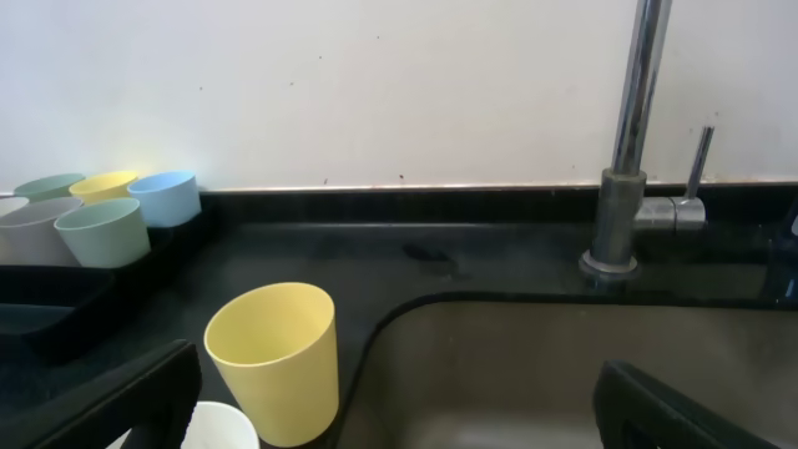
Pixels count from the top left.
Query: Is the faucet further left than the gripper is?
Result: no
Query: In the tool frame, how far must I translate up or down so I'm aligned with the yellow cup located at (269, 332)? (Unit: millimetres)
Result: down: 115 millimetres
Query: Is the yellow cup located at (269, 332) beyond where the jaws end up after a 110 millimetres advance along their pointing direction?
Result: yes
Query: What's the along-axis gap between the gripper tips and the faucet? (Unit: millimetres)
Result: 247 millimetres
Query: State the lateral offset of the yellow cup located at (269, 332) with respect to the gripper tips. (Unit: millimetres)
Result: left: 89 millimetres
